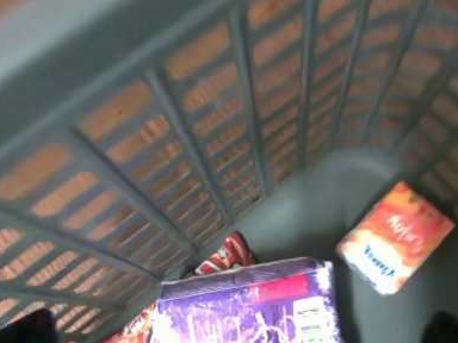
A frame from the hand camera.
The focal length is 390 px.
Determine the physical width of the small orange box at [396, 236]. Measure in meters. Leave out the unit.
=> 0.055
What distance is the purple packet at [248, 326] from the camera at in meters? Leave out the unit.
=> 0.244
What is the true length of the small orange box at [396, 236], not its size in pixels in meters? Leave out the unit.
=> 0.080
